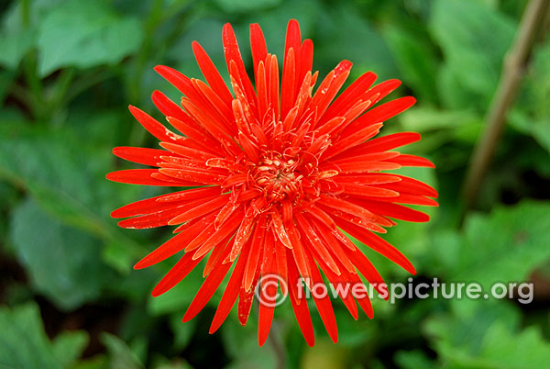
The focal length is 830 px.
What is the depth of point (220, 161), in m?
0.23
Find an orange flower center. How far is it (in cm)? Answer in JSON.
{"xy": [278, 176], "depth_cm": 24.0}
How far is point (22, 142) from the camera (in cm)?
34.6
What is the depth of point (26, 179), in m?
0.34
